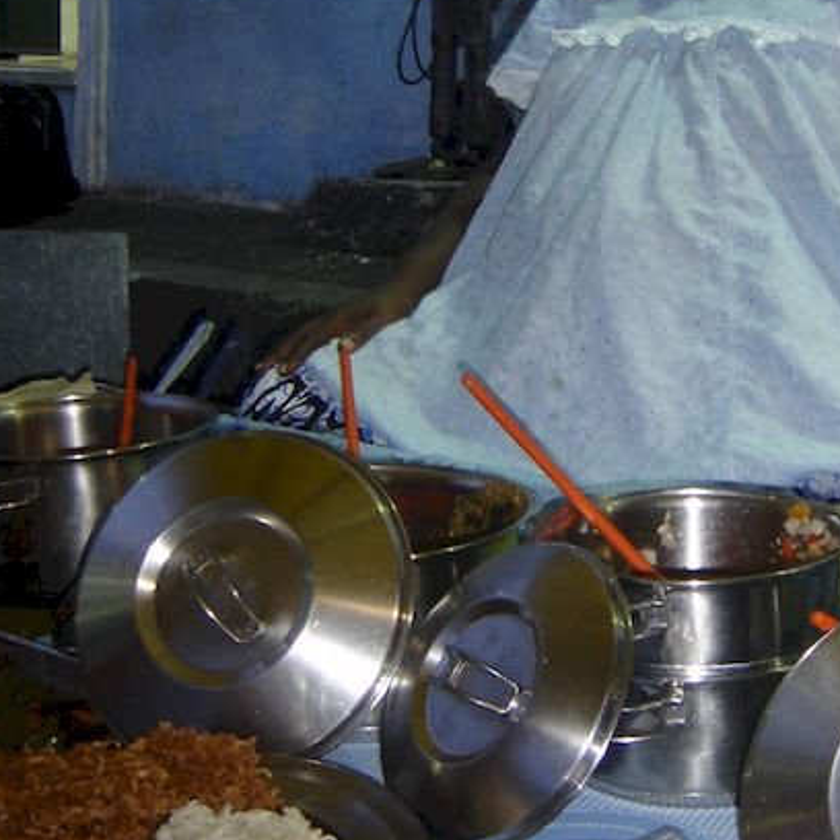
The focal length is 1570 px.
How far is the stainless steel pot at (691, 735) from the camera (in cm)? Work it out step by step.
Opposite edges: (594, 785), (789, 668)
Real span parallel to the image plane ≈ 21.0 cm
Span in the image = √((789 - 594)² + (785 - 668)²) = 227 px
Distance = focal length · real span / span in the image = 1570 · 21.0 / 227 = 145.2 cm
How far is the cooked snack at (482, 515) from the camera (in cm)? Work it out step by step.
Opposite edges: (449, 518), (530, 501)
Real span parallel to the image plane ≈ 9.8 cm
Span in the image = √((530 - 449)² + (518 - 501)²) = 83 px
Distance = focal length · real span / span in the image = 1570 · 9.8 / 83 = 185.4 cm
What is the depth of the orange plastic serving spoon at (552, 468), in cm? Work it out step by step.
Opposite edges: (461, 373), (651, 578)
Real span parallel to the image plane ≈ 28.0 cm
Span in the image = √((651 - 461)² + (578 - 373)²) = 280 px
Distance = focal length · real span / span in the image = 1570 · 28.0 / 280 = 157.0 cm
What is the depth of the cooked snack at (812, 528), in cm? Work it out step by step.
Opposite edges: (800, 499), (800, 563)
Real span parallel to the image plane ≈ 6.7 cm
Span in the image = 563 - 499 = 64 px
Distance = focal length · real span / span in the image = 1570 · 6.7 / 64 = 164.4 cm
